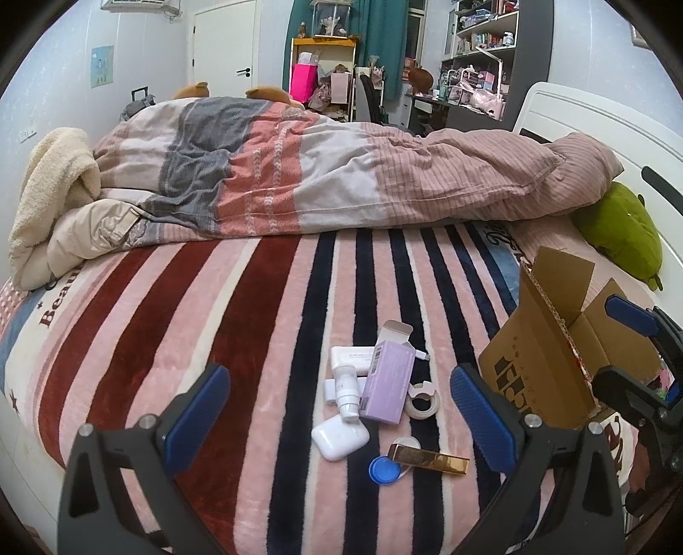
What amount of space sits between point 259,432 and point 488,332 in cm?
33.9

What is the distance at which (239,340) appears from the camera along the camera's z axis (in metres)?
0.304

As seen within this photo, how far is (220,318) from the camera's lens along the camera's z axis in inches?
12.76

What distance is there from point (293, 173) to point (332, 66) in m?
2.451

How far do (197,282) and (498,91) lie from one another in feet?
6.174

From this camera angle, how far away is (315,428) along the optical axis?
231mm

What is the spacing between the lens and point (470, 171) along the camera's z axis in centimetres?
44.4

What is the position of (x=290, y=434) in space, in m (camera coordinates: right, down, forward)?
(-0.050, 0.146, 0.231)

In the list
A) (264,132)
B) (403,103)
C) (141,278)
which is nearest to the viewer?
(141,278)

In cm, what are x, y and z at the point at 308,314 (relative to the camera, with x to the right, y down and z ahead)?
(-4.3, 3.4, 34.9)

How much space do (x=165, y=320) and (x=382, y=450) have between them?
1.052 ft

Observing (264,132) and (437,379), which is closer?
(437,379)

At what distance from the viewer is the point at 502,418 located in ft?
0.221

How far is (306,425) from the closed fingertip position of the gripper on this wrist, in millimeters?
156

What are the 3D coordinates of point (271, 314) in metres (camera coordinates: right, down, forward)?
(-0.092, 0.035, 0.341)

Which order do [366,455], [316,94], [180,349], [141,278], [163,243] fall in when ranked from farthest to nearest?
[316,94] > [163,243] > [141,278] > [180,349] > [366,455]

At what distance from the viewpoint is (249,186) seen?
44.6 cm

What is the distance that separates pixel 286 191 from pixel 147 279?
29.4cm

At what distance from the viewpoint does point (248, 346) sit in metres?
0.300

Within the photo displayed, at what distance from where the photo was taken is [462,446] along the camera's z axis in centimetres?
22.7

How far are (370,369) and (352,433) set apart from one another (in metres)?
0.072

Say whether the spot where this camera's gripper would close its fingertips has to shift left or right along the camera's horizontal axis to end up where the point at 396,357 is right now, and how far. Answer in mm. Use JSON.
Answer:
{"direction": "right", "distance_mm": 59}

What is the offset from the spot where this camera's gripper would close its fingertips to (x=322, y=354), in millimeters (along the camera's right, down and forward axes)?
(-21, 44, 176)

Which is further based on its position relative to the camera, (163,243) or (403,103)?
(403,103)

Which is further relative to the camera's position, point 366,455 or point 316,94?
point 316,94

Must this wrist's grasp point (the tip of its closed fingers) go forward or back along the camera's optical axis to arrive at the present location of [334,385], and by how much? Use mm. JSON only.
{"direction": "forward", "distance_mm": 133}

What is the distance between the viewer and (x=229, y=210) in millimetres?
444
